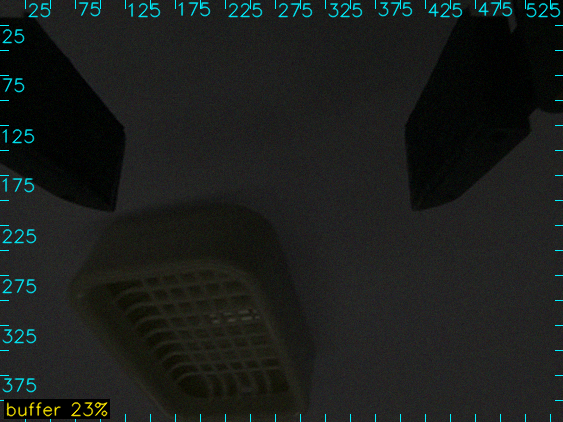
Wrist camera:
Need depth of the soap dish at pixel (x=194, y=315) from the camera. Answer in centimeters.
18.6 cm

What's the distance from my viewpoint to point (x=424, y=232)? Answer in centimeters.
16.4 cm

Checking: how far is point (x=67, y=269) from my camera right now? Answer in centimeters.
20.0 cm

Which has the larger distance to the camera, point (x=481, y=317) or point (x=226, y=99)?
point (x=481, y=317)

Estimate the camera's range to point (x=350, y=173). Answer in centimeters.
15.1 cm

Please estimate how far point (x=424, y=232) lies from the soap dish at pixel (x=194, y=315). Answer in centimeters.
11.4 cm

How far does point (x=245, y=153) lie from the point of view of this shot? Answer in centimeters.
15.1 cm

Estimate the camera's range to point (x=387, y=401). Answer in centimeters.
24.7 cm

